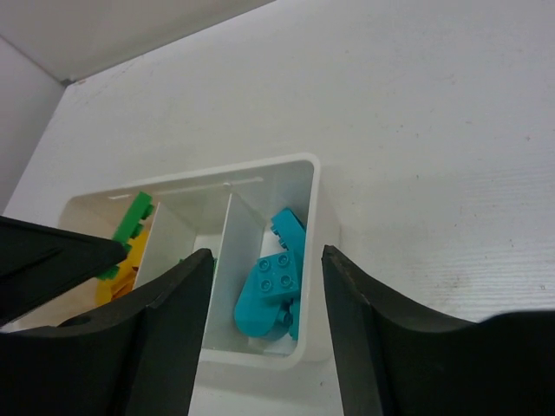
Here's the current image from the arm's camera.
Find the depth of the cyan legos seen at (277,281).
9.9in
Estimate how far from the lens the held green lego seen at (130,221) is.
9.0in
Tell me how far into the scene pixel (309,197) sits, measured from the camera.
11.0in
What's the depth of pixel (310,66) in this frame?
16.6in
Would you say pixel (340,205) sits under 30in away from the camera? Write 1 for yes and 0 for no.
1
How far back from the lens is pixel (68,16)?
25.0in
